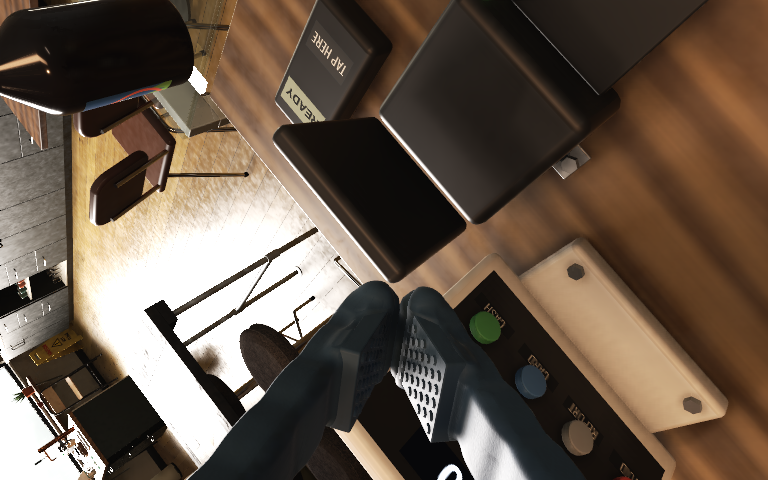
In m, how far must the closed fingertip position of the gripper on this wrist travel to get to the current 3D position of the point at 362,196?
0.157

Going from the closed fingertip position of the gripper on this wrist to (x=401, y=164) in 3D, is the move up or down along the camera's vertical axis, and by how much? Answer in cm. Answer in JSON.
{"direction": "up", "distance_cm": 8.6}

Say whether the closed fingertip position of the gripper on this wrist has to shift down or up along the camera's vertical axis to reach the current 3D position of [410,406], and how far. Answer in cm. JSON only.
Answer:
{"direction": "down", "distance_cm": 8.8}

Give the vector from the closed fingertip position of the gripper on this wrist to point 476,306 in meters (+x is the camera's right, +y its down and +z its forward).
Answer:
(0.075, 0.027, 0.262)

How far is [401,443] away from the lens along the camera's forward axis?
347mm

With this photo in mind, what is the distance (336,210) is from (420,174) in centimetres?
11.7

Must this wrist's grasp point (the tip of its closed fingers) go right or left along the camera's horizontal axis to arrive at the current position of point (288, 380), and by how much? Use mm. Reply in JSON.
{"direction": "left", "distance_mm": 25}

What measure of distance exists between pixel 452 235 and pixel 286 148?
0.137 meters

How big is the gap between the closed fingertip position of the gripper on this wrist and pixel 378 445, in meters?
0.196

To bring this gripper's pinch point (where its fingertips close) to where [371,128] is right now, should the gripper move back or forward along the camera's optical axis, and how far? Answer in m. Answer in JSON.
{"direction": "forward", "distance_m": 0.222}

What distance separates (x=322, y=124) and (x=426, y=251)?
0.110 metres

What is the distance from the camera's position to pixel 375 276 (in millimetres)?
649

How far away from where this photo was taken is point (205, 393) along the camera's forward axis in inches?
65.94

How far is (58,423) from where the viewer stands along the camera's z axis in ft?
22.883

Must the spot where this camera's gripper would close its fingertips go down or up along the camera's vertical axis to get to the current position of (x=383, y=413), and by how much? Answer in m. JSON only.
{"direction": "down", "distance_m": 0.089}

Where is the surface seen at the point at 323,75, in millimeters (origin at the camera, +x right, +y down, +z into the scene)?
(-59, -160, 503)

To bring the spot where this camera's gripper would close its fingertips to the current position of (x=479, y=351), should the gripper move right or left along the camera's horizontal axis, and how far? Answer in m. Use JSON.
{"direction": "right", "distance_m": 0.023}

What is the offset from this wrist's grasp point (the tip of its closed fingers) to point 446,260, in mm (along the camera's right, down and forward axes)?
(64, -7, 383)

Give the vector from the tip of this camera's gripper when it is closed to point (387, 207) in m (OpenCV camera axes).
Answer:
(-0.001, -0.050, 0.159)

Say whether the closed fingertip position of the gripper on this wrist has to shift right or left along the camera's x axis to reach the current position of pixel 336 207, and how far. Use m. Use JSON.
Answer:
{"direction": "left", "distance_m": 0.032}
